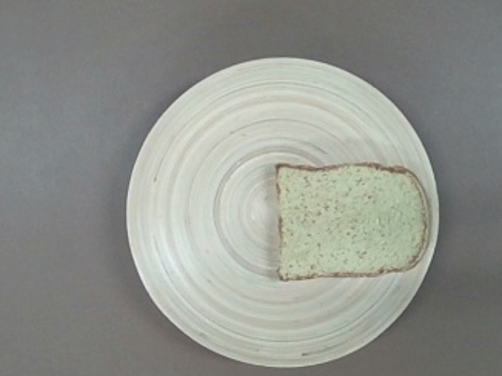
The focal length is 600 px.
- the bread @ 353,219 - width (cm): 14.2
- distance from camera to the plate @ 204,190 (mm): 605
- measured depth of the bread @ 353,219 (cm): 57.9
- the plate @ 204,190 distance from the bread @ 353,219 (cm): 15.1
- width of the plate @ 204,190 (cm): 30.2
